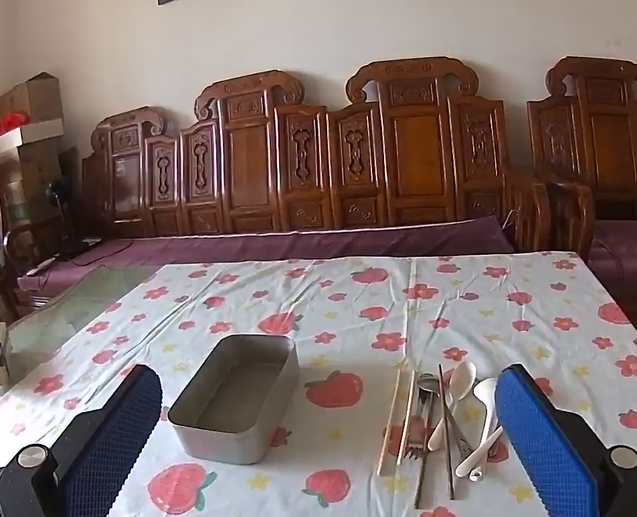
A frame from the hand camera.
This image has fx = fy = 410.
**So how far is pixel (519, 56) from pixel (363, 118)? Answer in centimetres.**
69.3 centimetres.

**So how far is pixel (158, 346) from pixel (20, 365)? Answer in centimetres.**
33.0 centimetres.

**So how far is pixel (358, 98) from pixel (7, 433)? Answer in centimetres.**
155.6 centimetres.

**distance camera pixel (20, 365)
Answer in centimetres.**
67.3 centimetres.

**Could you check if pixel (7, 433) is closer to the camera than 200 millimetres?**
No.

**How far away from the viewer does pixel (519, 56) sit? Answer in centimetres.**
134.8 centimetres.

